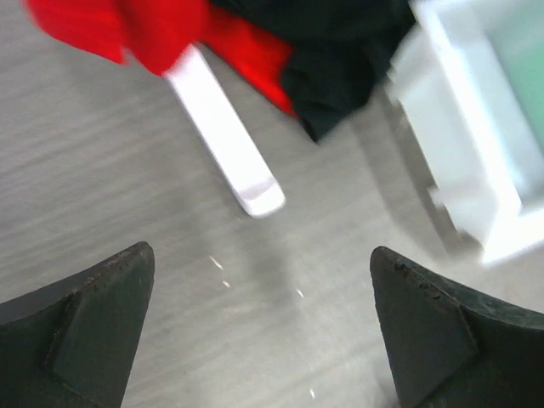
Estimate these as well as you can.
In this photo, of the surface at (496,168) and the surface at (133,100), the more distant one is the surface at (133,100).
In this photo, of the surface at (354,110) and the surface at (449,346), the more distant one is the surface at (354,110).
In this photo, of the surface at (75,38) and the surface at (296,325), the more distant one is the surface at (296,325).
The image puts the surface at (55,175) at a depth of 10.6 inches.
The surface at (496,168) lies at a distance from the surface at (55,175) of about 11.8 inches.
